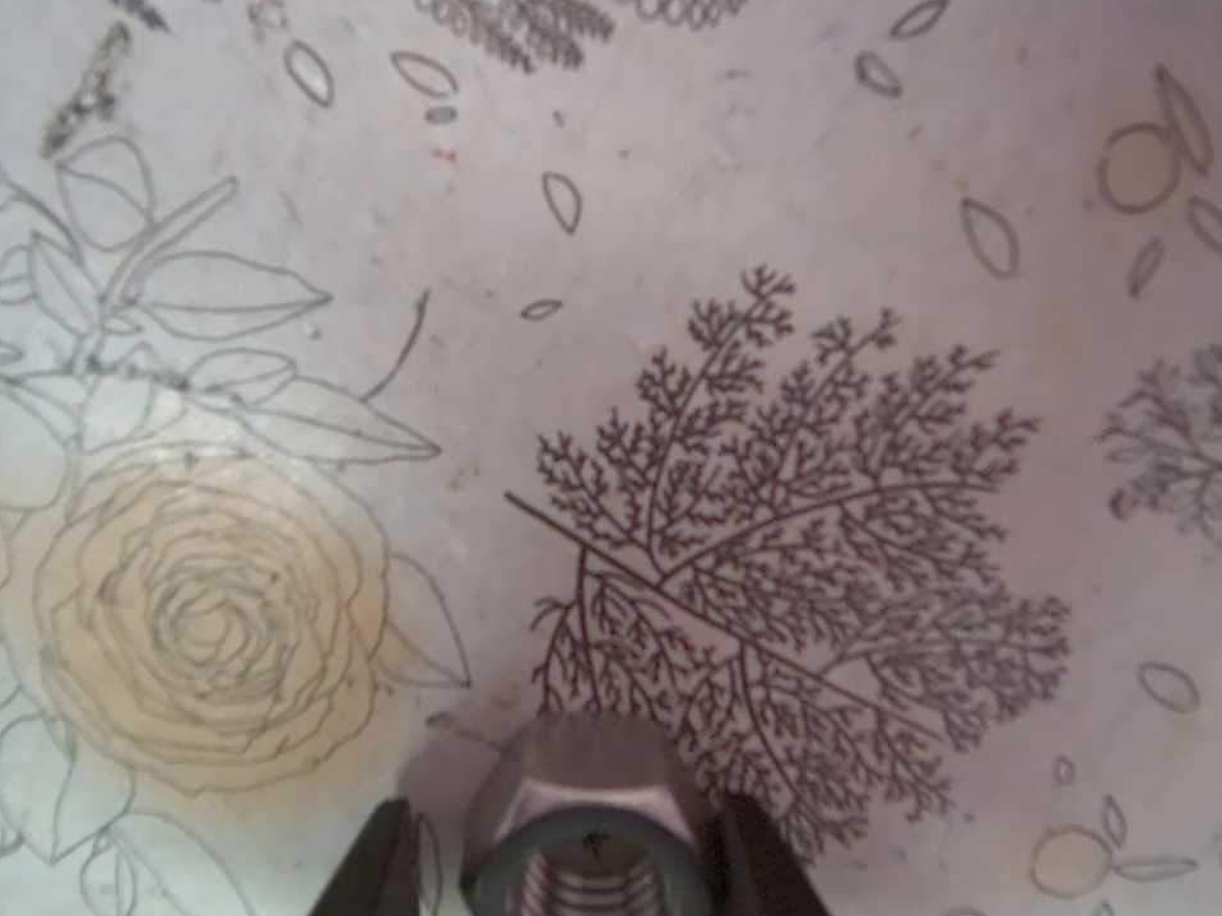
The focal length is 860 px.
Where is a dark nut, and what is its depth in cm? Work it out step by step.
Location: (586, 886)
Edges: (464, 853), (702, 856)
Span in the image = √((702 - 464)² + (856 - 853)²) = 238 px
Real span ≈ 2.4 cm
Distance = focal length · real span / span in the image = 860 · 2.4 / 238 = 8.7 cm
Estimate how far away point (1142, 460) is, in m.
0.087
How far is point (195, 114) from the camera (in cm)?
7.9
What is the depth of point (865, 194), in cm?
8.1
